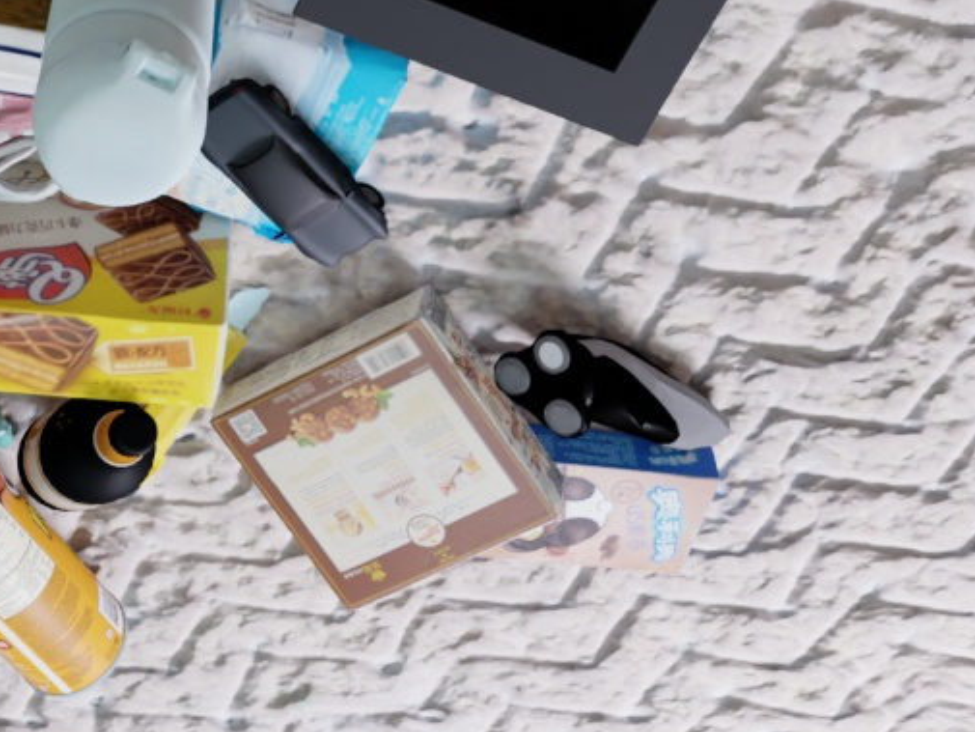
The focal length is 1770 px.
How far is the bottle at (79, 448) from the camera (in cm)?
93.7
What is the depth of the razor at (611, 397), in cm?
98.3
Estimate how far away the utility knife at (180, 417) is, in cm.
100.5
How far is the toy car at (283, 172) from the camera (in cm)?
80.9
